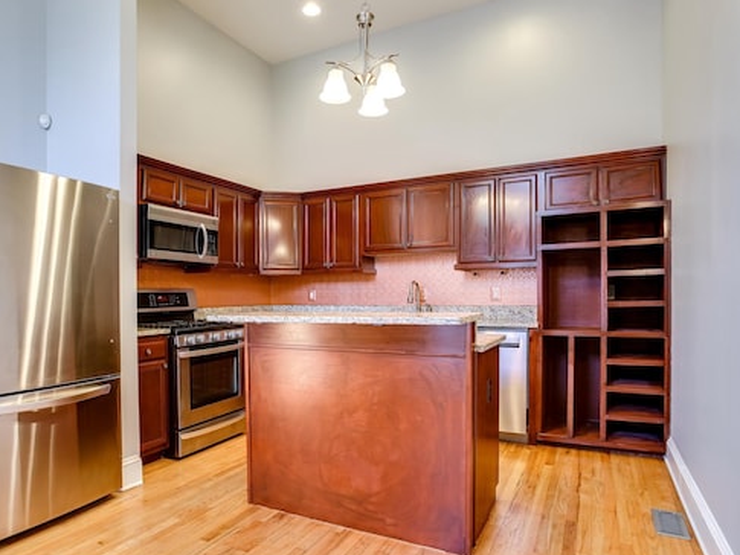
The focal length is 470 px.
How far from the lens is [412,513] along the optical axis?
2.29m

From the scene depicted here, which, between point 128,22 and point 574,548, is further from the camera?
point 128,22

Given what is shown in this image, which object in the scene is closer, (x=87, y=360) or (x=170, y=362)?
(x=87, y=360)

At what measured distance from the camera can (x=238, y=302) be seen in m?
5.09

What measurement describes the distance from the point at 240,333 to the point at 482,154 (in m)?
2.86

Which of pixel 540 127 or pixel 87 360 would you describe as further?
pixel 540 127

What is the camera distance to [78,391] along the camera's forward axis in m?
2.51

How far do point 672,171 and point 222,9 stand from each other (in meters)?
4.17

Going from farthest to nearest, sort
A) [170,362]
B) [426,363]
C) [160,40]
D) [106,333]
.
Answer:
1. [160,40]
2. [170,362]
3. [106,333]
4. [426,363]

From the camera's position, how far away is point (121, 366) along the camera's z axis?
9.44ft

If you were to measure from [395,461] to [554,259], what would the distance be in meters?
2.71

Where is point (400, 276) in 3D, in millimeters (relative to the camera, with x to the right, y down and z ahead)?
(309, -6, 5013)

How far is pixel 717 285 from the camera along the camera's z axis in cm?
228

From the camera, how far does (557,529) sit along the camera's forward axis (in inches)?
97.1

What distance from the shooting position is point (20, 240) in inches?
90.3

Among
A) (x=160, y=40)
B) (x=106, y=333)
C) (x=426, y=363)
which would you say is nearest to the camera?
(x=426, y=363)

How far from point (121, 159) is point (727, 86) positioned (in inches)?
125

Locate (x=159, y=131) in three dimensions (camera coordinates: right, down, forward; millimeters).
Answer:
(-1911, -1318, 4216)

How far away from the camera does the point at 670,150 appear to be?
3631 millimetres

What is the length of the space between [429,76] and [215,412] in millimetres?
3832

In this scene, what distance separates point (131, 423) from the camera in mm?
2991

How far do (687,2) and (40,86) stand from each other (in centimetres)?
424

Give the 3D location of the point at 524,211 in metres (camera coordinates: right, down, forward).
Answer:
(1.32, -0.57, 4.20)
